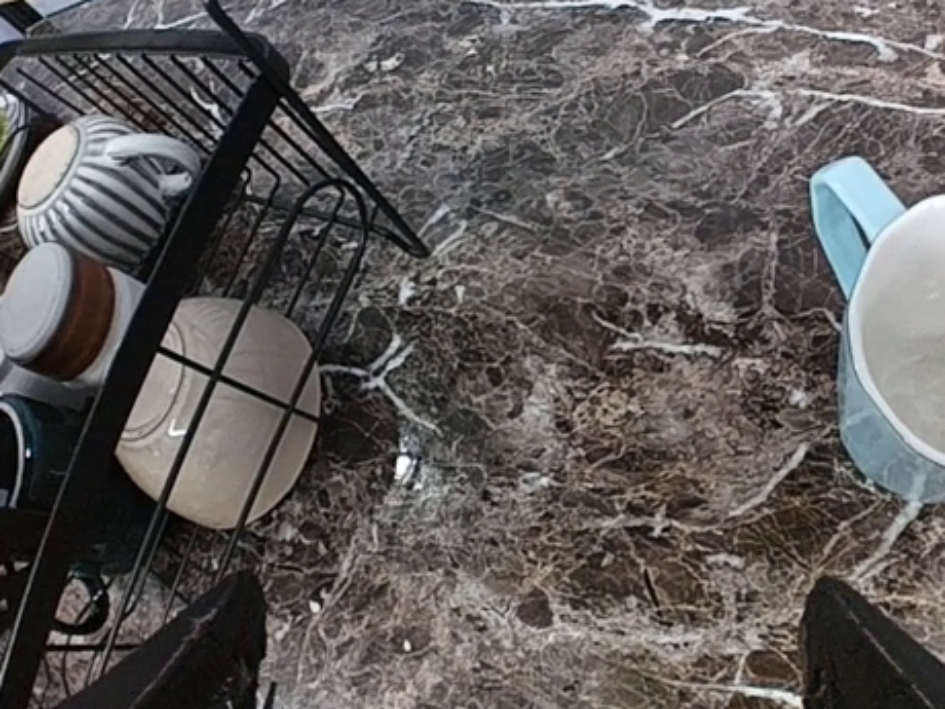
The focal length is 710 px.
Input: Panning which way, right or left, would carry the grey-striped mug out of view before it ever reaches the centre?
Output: Right
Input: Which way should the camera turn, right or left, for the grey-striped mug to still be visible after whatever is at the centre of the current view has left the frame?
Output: Left
